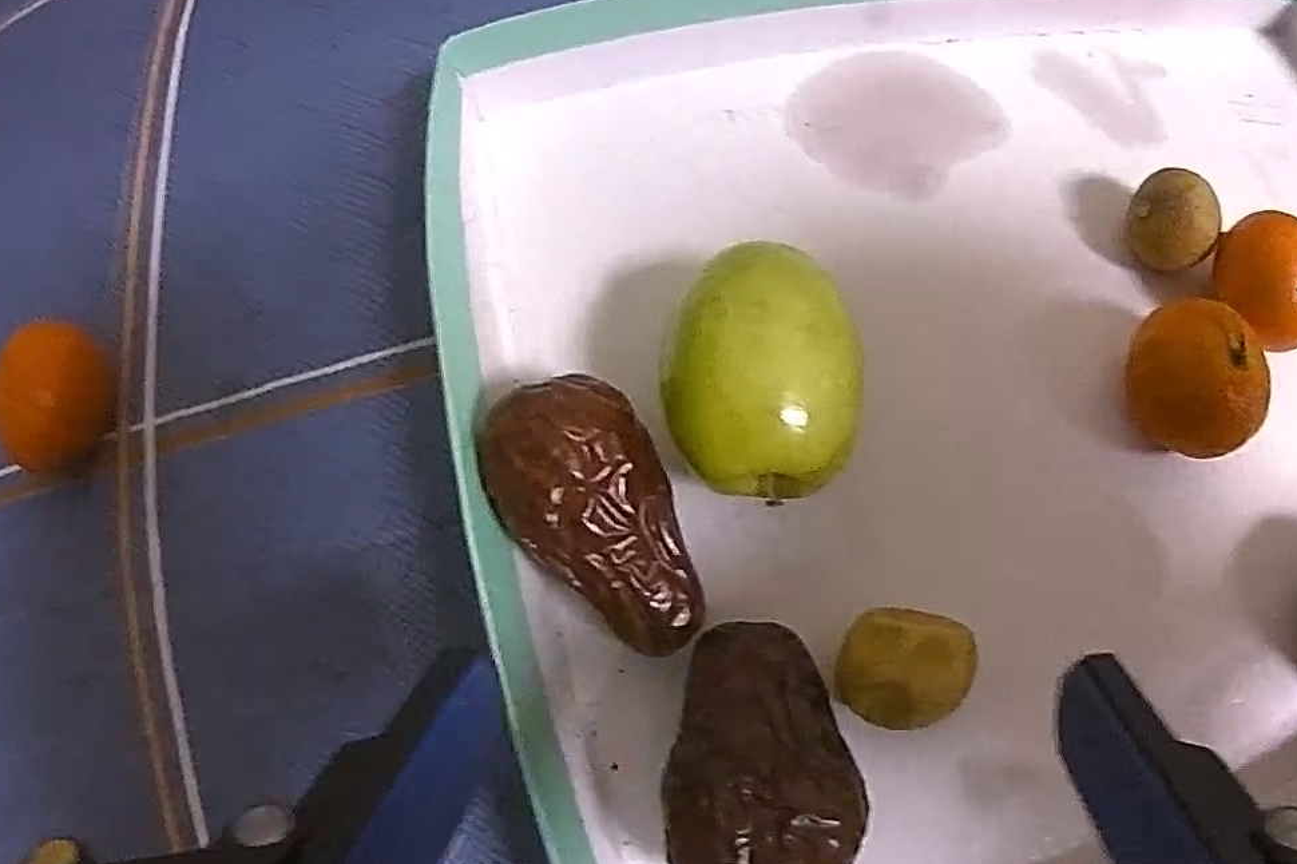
If this photo were rotated 180 degrees, which side would the small yellow-green fruit at <905, 668> be on, right or left?
=> Left.
In photo terms, if a rope tied to the small yellow-green fruit at <905, 668> is pulled rightwards, does the small yellow-green fruit at <905, 668> move toward the centre or away from the centre?
=> Away from the centre.
